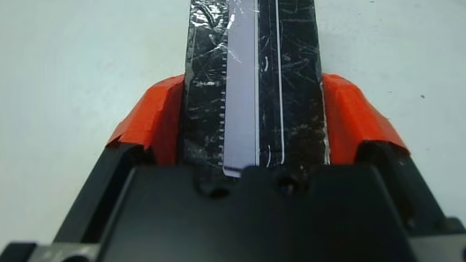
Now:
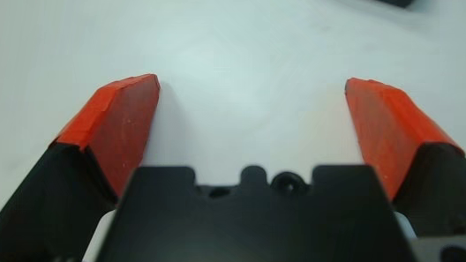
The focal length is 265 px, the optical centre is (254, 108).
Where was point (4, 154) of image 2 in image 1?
out of view
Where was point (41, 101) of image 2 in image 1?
out of view
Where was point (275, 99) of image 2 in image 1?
hidden
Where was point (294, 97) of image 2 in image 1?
hidden
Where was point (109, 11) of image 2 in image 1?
out of view
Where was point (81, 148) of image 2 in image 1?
on the gripper
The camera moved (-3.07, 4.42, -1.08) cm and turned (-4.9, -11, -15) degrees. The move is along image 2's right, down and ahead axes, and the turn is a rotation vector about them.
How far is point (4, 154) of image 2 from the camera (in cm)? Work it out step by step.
Match in image 1: out of view, so can't triangulate
Depth by eye ≈ 10.9 cm
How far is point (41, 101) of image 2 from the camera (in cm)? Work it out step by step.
Match in image 1: out of view, so can't triangulate
Depth by eye ≈ 12.0 cm
